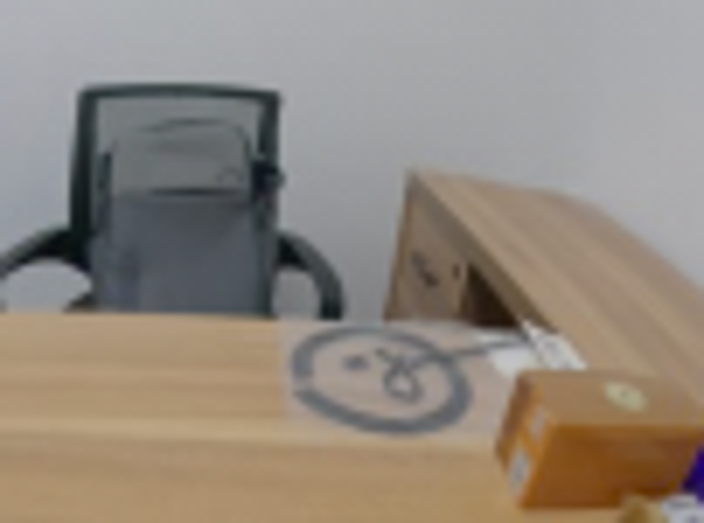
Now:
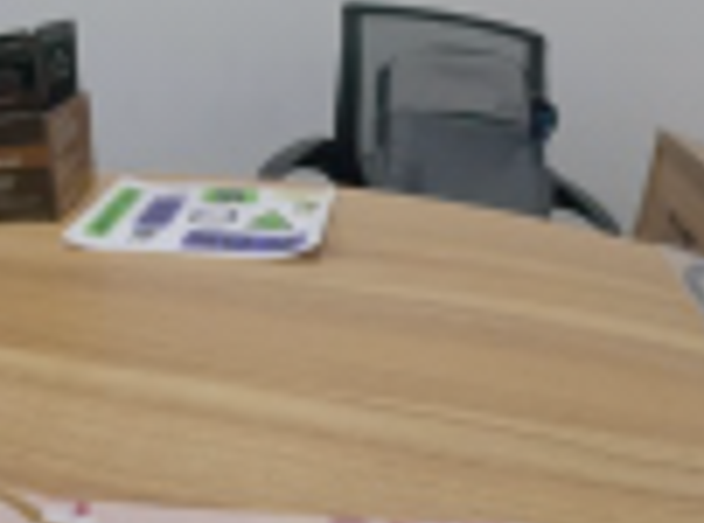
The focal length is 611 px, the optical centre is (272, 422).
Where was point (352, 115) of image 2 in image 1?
[86, 199]
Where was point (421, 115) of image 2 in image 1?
[141, 196]
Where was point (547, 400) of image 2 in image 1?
[22, 519]
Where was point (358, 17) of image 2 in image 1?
[94, 100]
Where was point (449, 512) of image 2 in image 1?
out of view
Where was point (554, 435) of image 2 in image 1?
out of view
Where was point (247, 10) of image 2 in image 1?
[14, 97]
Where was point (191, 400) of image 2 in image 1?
out of view
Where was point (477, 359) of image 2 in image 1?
out of view
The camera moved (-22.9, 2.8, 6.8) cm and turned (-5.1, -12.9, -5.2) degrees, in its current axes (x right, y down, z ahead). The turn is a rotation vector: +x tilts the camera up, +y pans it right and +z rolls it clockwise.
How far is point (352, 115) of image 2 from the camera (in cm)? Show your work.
Same point in image 1: (86, 199)
Lens distortion: too large to triangulate
Depth by eye ≈ 107.0 cm
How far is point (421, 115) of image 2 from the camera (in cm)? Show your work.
Same point in image 1: (141, 196)
Lens distortion: too large to triangulate
Depth by eye ≈ 95.6 cm
